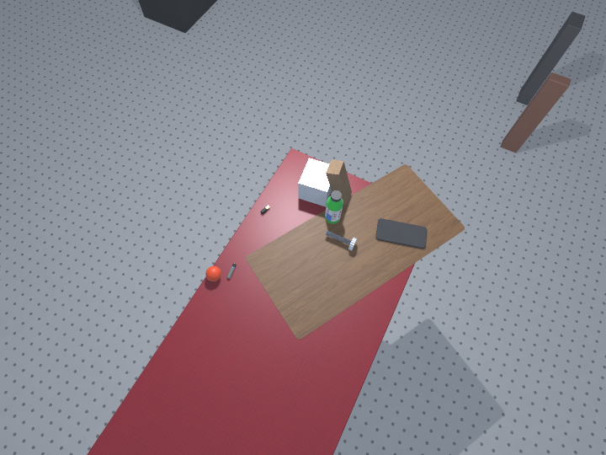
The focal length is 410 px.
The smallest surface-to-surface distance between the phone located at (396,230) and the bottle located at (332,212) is 4.5 inches.
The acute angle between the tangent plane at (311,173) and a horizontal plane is 0°.
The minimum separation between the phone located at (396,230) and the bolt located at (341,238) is 2.4 inches.
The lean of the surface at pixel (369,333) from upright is 90°.
